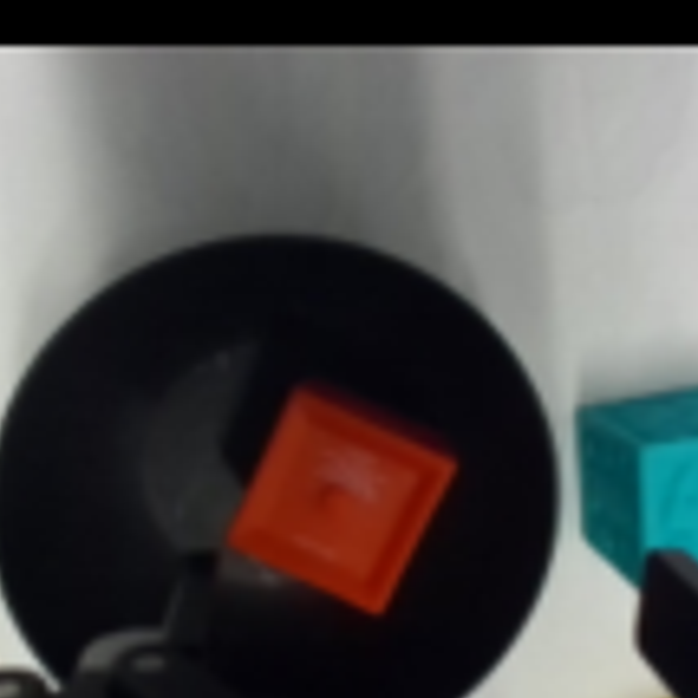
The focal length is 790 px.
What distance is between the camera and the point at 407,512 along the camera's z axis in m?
0.246

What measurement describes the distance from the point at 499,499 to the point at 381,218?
104 millimetres

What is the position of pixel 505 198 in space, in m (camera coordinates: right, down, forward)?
(0.053, -0.051, 0.288)

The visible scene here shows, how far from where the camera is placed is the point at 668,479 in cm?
26.0

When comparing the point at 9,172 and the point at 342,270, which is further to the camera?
the point at 9,172

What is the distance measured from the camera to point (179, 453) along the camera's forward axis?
0.925 ft

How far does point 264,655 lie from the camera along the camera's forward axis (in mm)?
275

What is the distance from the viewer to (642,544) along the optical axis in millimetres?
264

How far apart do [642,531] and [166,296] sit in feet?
0.568

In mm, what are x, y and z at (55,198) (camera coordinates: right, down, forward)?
(-99, -50, 270)

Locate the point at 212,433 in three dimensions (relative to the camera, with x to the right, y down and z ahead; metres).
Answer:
(-0.050, 0.031, 0.283)

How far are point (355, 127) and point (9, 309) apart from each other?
134mm

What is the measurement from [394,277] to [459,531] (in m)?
0.095

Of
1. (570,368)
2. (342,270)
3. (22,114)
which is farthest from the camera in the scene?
(570,368)

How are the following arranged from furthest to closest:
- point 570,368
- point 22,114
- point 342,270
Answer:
point 570,368
point 22,114
point 342,270

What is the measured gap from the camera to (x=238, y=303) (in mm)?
267

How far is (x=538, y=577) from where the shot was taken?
0.776 feet

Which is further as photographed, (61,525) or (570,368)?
(570,368)

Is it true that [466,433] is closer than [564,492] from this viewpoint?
Yes

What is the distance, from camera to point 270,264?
0.240 meters

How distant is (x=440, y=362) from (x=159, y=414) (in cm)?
10.1

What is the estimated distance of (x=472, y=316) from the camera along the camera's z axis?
231 millimetres

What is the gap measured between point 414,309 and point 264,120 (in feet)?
0.280
